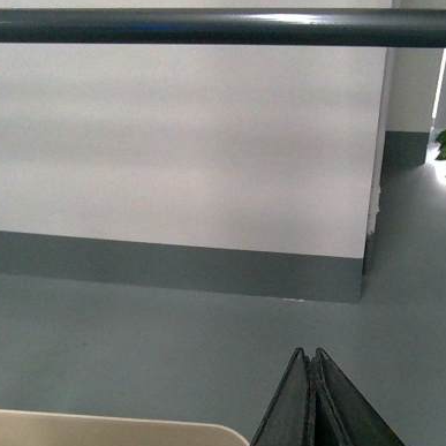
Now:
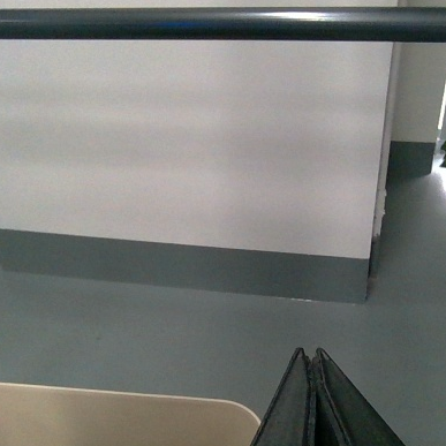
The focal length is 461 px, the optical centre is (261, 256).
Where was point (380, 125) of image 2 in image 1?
[376, 121]
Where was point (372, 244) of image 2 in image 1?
[367, 242]
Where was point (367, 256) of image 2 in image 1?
[361, 255]
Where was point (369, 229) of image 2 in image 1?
[363, 228]
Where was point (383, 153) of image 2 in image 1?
[377, 149]
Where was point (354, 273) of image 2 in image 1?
[348, 272]
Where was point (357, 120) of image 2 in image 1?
[352, 116]
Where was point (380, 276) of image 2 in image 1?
[374, 273]
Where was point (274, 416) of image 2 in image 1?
on the gripper
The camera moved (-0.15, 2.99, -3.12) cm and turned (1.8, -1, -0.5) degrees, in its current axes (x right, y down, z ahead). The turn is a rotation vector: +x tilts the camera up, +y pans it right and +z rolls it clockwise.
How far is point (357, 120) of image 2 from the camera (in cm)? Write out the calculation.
Match in image 1: (352, 116)
Lens distortion: small
Corrected for the turn = (352, 116) rotated by (-1.8, 1, 0.5) degrees = (361, 132)
Parallax in y = 132 - 120 = 12 px
Pixels from centre = 132 - 256 = -124 px
Depth = (focal length * move down - pixels from centre * move ahead) / parallax = (461 * 2.99 - (-124) * (-3.12)) / 12 = (1378.39 - 386.88) / 12 = 991.51 / 12 = 82.6 cm
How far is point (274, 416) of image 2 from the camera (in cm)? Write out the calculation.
Match in image 1: it moves with the camera, so can't triangulate
Depth by eye: about 7.7 cm
